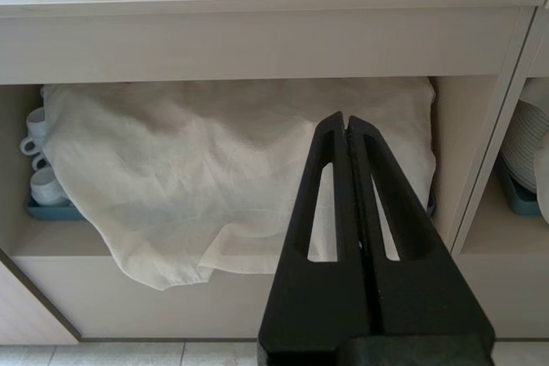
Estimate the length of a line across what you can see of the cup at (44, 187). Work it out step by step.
Physical span ≈ 7.6 cm
Opposite edges: (36, 171), (54, 205)
Span in pixels = √((54 − 36)² + (205 − 171)²) = 38 px
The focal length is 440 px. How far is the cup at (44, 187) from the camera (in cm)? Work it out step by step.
Depth = focal length × physical span / span in pixels = 440 × 7.6 / 38 = 88.0 cm
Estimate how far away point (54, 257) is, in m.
0.814
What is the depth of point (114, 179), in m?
0.788
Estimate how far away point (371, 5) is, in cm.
45.8
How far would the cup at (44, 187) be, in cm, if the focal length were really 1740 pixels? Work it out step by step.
Depth = focal length × physical span / span in pixels = 1740 × 7.6 / 38 = 348.0 cm
